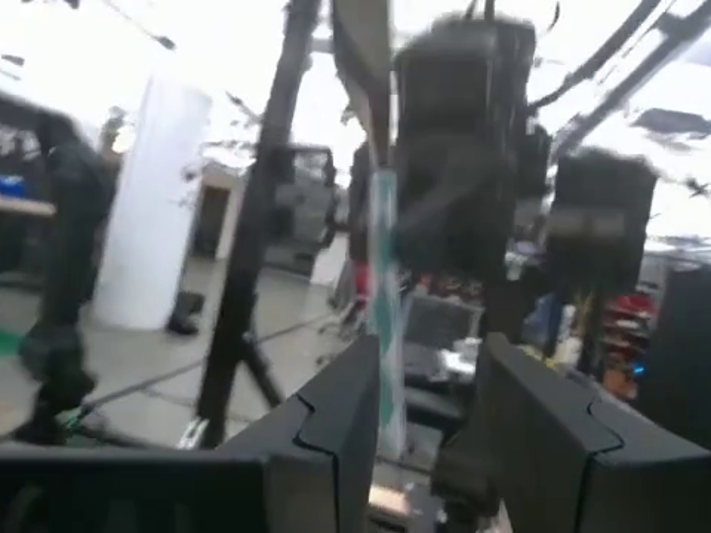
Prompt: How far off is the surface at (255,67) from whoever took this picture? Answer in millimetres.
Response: About 4752 millimetres.

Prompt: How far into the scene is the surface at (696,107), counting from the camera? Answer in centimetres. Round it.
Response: About 359 centimetres.

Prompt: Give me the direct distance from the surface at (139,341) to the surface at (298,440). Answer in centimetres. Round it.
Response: About 472 centimetres.

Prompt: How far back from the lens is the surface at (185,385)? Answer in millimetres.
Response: About 3482 millimetres.

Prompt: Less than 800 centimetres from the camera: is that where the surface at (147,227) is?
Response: Yes.

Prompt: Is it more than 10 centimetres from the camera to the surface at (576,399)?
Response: No.

